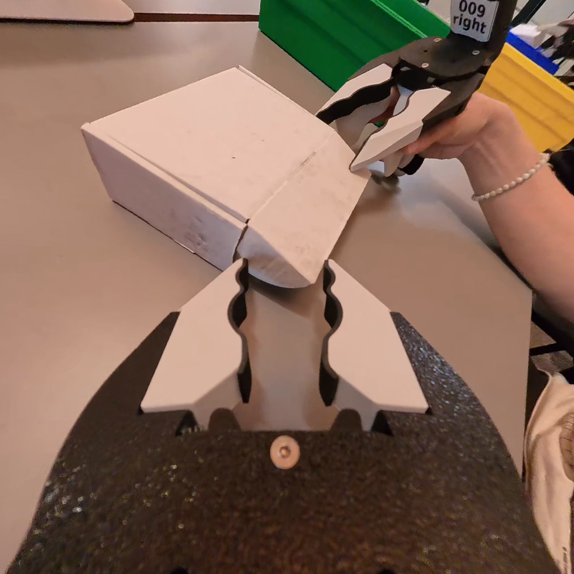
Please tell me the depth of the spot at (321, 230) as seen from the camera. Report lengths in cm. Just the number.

16.2

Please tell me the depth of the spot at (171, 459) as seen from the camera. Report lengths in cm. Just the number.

4.9

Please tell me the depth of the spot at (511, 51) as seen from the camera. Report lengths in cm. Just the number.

62.1

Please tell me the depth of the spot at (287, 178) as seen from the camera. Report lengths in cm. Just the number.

16.2

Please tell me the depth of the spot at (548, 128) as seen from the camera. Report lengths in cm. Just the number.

56.7

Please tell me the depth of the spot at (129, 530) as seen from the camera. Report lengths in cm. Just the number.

4.0

